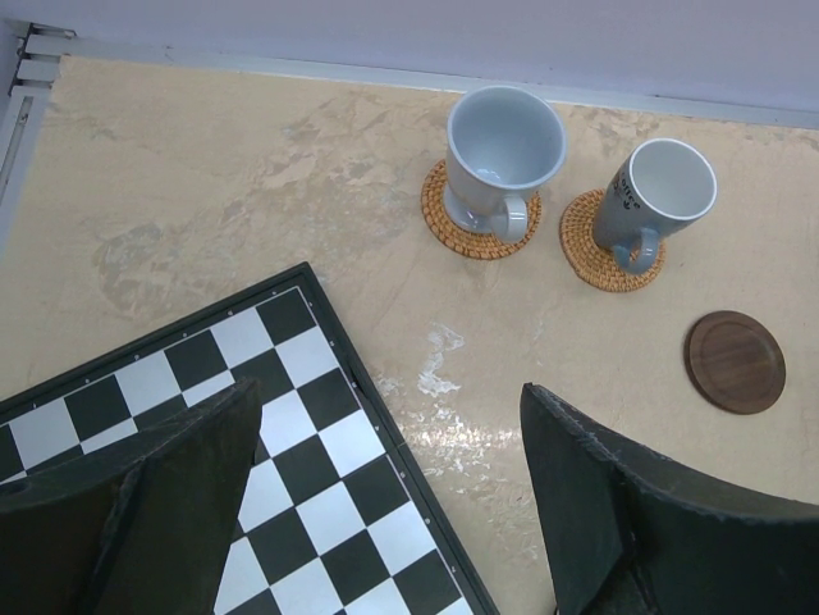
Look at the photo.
- If the image centre were the origin and the x-axis pointed right, would the dark brown coaster at column 735, row 361's x value be positive or negative?
- positive
- With 12 o'clock as straight ahead, which is closer to the direction of the dark brown coaster at column 735, row 361 for a viewer in front of the camera looking back at it: 3 o'clock or 9 o'clock?
- 9 o'clock
